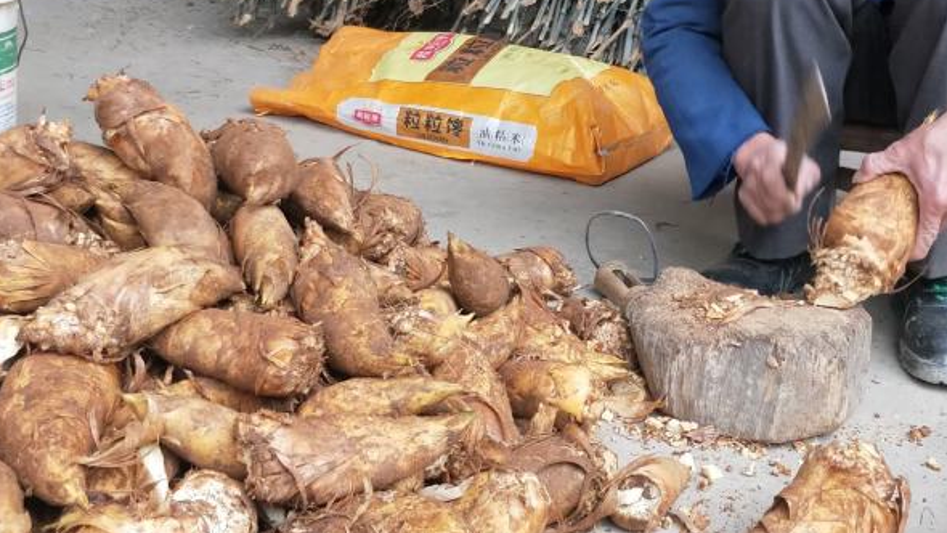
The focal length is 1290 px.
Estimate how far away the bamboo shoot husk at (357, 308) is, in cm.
180.2
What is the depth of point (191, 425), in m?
1.54
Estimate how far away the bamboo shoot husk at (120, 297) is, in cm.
162.7
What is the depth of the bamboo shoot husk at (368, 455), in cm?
154.8
